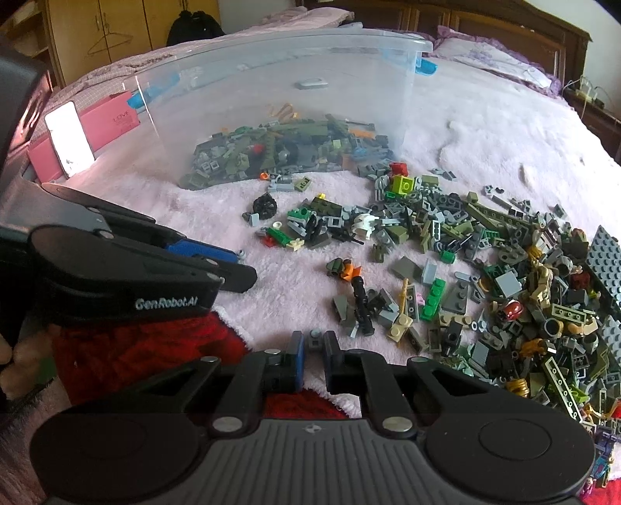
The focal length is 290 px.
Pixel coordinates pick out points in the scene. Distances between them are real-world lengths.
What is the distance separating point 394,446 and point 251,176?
28.1 cm

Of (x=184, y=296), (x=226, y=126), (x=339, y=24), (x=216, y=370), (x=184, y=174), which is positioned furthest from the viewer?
(x=339, y=24)

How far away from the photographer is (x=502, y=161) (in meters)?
0.304

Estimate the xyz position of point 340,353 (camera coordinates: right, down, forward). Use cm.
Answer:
(1.0, 3.1, 10.7)

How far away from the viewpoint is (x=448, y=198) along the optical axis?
22.8cm

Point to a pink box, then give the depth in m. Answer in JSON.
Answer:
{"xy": [112, 124], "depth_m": 0.479}

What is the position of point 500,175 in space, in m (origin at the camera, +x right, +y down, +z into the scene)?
(0.222, -0.115, 0.279)

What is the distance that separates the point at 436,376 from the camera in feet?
0.260

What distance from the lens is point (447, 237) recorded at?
20.9 centimetres

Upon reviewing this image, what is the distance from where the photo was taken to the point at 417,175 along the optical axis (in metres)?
0.271

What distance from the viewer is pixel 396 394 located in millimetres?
69

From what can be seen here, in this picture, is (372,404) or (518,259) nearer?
(372,404)

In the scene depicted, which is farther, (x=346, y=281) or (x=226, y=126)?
(x=226, y=126)

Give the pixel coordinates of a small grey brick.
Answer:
(315,341)

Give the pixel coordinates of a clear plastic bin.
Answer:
(280, 65)

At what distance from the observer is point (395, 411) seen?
0.060 metres

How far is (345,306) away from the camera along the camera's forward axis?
0.580 ft

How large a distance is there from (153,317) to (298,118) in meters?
0.214

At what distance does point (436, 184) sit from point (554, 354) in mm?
187

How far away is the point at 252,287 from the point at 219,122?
0.159 metres

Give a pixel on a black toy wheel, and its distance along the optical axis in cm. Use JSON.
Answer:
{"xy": [265, 205], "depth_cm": 24.5}
